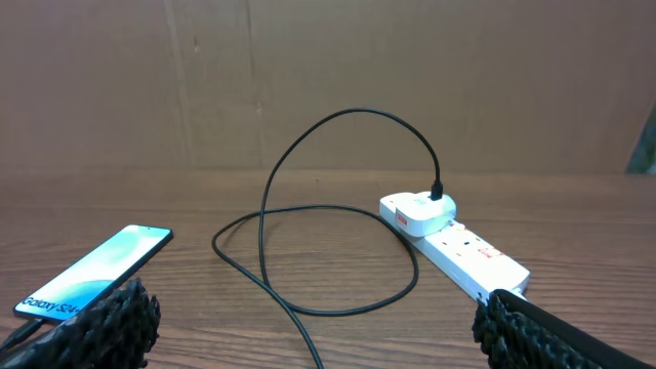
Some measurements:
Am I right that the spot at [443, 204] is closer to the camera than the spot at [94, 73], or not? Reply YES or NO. YES
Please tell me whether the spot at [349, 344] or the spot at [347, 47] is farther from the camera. the spot at [347, 47]
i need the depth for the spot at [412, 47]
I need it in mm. 541 millimeters
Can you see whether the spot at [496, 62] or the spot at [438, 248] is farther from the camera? the spot at [496, 62]
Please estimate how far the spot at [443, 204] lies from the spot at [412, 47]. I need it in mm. 288 millimeters
